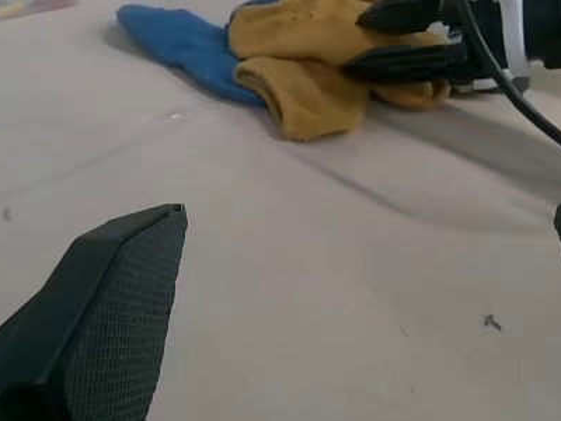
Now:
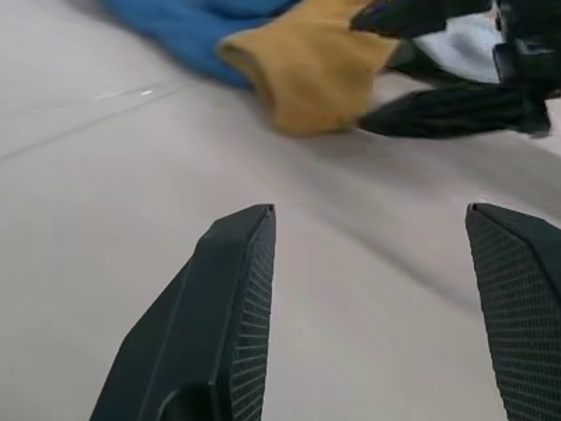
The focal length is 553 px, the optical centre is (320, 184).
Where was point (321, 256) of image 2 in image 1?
[320, 236]
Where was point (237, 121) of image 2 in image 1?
[252, 133]
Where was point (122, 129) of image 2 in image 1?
[157, 145]
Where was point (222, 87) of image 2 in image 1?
[239, 106]
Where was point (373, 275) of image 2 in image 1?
[362, 250]
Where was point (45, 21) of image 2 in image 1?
[90, 60]
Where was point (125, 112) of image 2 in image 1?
[159, 132]
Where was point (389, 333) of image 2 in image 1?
[372, 292]
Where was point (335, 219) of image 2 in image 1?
[333, 208]
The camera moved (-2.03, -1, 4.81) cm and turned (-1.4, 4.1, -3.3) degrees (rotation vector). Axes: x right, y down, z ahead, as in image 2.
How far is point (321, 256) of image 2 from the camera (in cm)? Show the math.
Match in image 1: (320, 236)
Lens distortion: small
With the camera's turn undone = (320, 236) rotated by (1.4, -4.1, 3.3) degrees = (278, 221)
Disparity in x = 278 - 321 = -43 px
Pixels from centre = 278 - 320 = -42 px
Depth = (focal length * move right - pixels from centre * move ahead) / disparity = (553 * (-2.03) - (-42) * 4.81) / (-43) = (-1122.59 - (-202.02)) / (-43) = -920.57 / (-43) = 21.4 cm
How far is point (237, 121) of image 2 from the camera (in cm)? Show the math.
Match in image 1: (252, 133)
Lens distortion: small
With the camera's turn undone = (252, 133) rotated by (1.4, -4.1, 3.3) degrees = (215, 114)
Disparity in x = 215 - 237 = -22 px
Pixels from centre = 215 - 320 = -105 px
Depth = (focal length * move right - pixels from centre * move ahead) / disparity = (553 * (-2.03) - (-105) * 4.81) / (-22) = (-1122.59 - (-505.05)) / (-22) = -617.54 / (-22) = 28.1 cm
